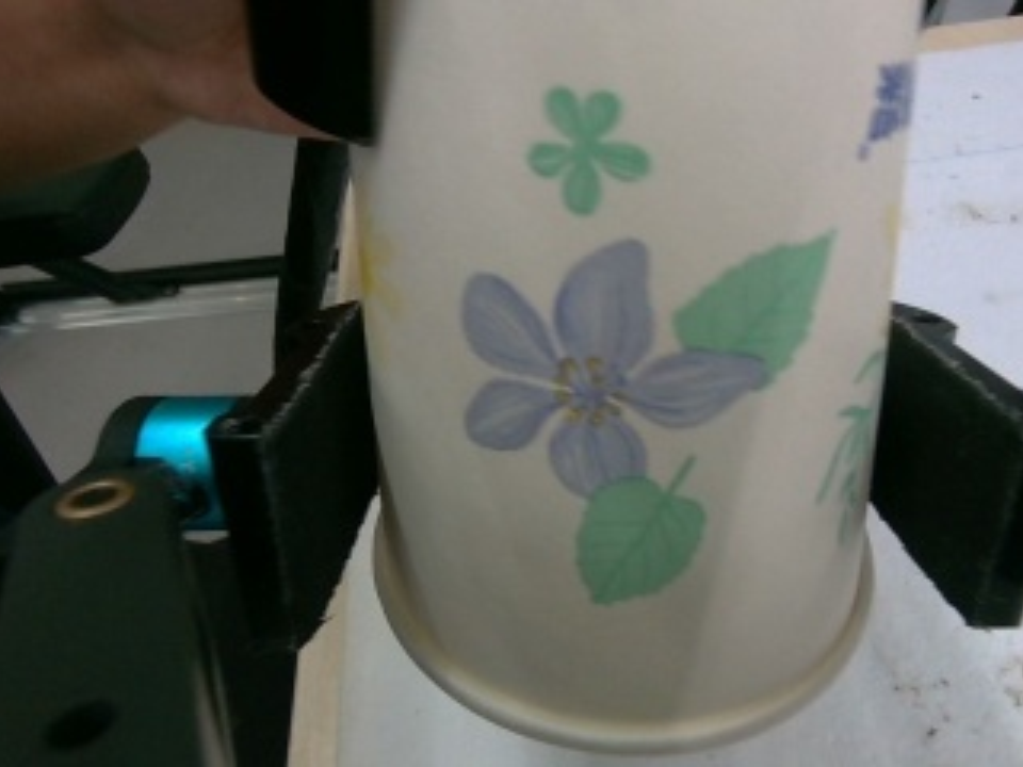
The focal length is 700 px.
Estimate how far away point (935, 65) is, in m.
0.439
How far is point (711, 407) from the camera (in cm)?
7.3
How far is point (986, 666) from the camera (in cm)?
17.6
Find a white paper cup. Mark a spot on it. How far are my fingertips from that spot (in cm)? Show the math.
Where the fingertips would meet: pixel (610, 423), depth ≈ 11.2 cm
White paper cup: pixel (628, 170), depth ≈ 6.5 cm
Ahead = object depth - fingertip depth = 6.5 - 11.2 = -4.7 cm
Right of the fingertips ≈ -0.2 cm
Down from the fingertips ≈ -2.6 cm
Straight-line distance = √(ahead² + right² + down²) = √((-4.7)² + (-0.2)² + (-2.6)²) = 5.4 cm
